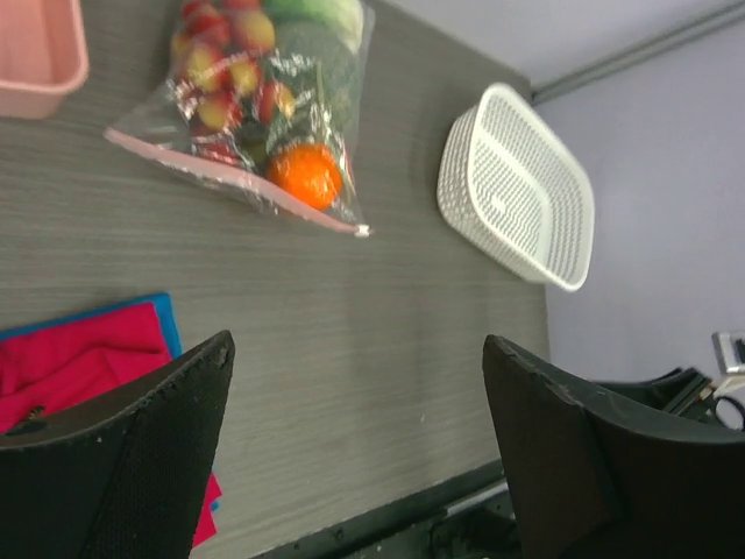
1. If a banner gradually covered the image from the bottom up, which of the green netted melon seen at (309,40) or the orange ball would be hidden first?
the orange ball
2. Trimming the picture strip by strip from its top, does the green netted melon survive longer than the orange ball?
no
